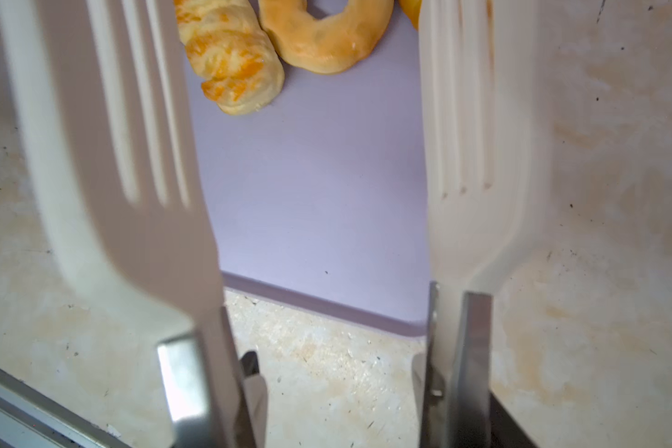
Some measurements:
Where do I need to move, side to side and up and down, to be pointing at the striped croissant at <232, 55>? Give it in cm. Answer: Left: 7.8 cm, up: 7.1 cm
Which direction and how far sideways to align the fingertips with the lilac tray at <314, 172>? Give it in cm. Answer: Left: 2.3 cm
Along the approach vector, what's the offset from the TCP to the striped croissant at <232, 55>? Give it in cm. Answer: Approximately 17.5 cm
Give me the depth of the lilac tray. Give it in cm. Answer: Approximately 25.2 cm
